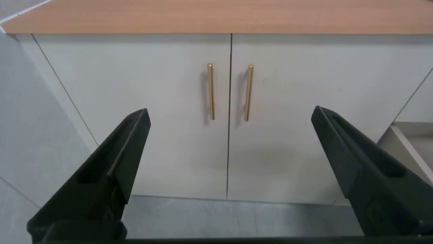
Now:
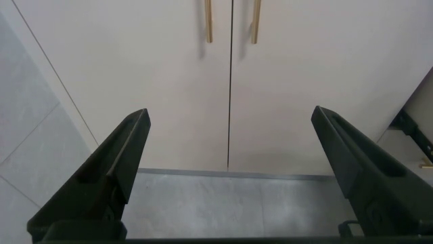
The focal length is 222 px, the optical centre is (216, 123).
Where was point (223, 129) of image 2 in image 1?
[223, 171]
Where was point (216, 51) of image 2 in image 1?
[217, 120]
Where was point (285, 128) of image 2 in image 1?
[274, 171]
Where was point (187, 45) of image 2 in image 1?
[194, 116]
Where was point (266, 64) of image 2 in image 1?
[257, 129]
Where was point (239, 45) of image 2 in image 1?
[235, 118]
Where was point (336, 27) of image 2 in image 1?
[310, 109]
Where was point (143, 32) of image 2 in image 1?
[160, 107]
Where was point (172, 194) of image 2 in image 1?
[179, 217]
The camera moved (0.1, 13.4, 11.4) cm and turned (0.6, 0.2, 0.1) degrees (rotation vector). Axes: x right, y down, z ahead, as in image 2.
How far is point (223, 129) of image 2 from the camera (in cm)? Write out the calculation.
Same point in image 1: (223, 171)
Lens distortion: small
Without the rotation = (223, 171) rotated by (-0.6, -0.2, -0.1) degrees = (222, 173)
Shift in y = 173 - 129 = 44 px
Pixels from centre = 173 - 123 = 50 px
Depth = (focal length × move down - pixels from centre × move ahead) / shift = (222 × 13.4 - 50 × 11.4) / 44 = (2974.8 - 570) / 44 = 2404.8 / 44 = 54.7 cm
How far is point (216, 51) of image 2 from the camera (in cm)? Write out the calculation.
Same point in image 1: (217, 120)
Lens distortion: small
Without the rotation = (217, 120) rotated by (-0.6, -0.2, -0.1) degrees = (216, 122)
Shift in y = 122 - 51 = 71 px
Pixels from centre = 122 - 123 = -1 px
Depth = (focal length × move down - pixels from centre × move ahead) / shift = (222 × 13.4 - (-1) × 11.4) / 71 = (2974.8 - (-11.4)) / 71 = 2986.2 / 71 = 42.1 cm
